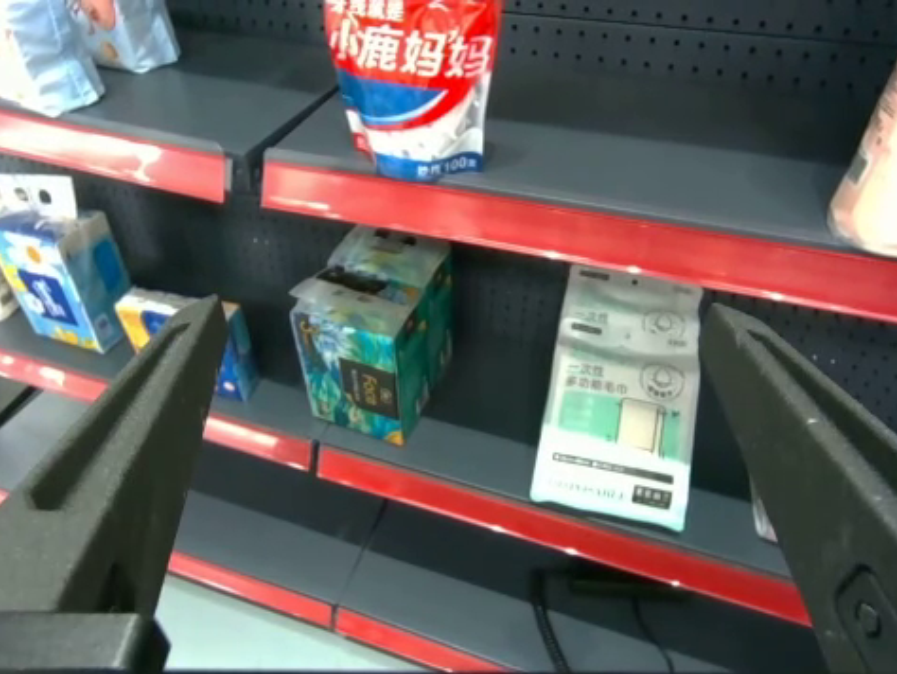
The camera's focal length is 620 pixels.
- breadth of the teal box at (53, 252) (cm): 15.4
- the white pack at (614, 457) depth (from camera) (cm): 69.5
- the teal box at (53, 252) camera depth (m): 0.768
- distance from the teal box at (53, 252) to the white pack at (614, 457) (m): 0.722
